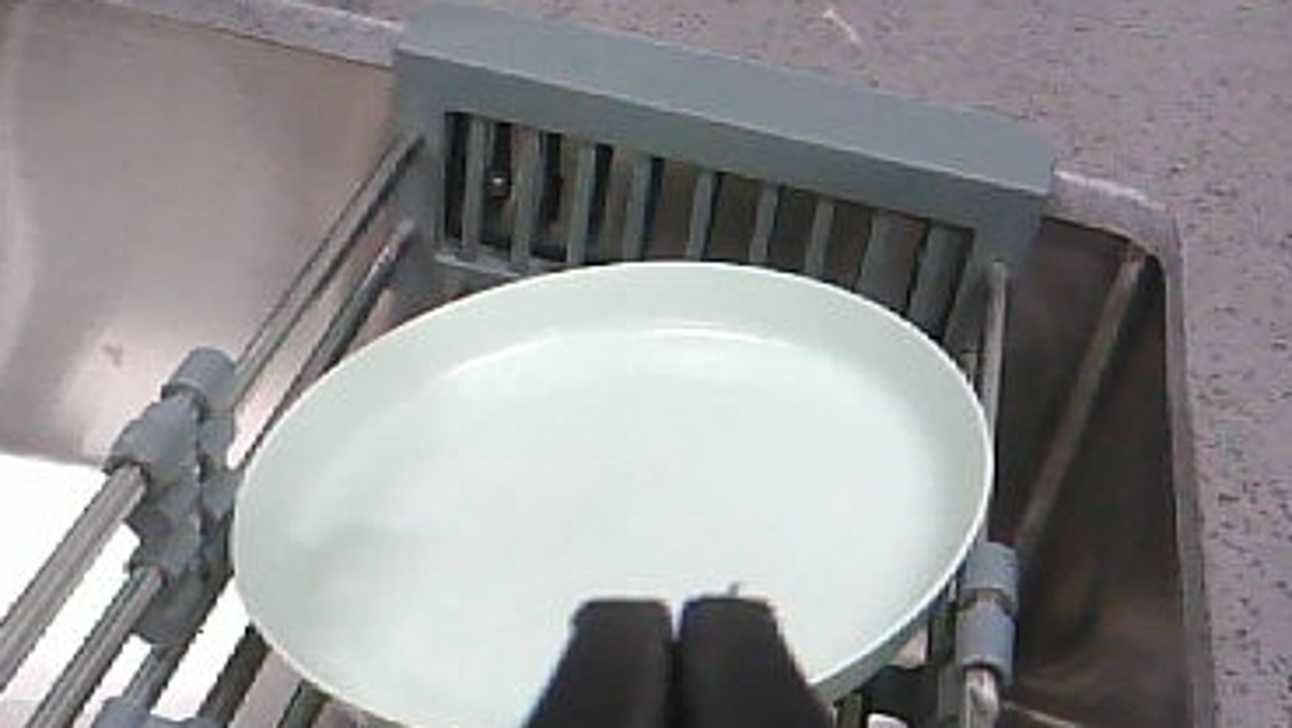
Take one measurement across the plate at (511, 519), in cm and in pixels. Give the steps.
Physical span ≈ 18.0 cm
Edge pixels: (235, 573), (985, 428)
Span in pixels = √((985 - 235)² + (573 - 428)²) = 764 px
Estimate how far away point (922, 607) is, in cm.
36.3
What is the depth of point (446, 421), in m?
0.465
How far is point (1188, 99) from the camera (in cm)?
55.0
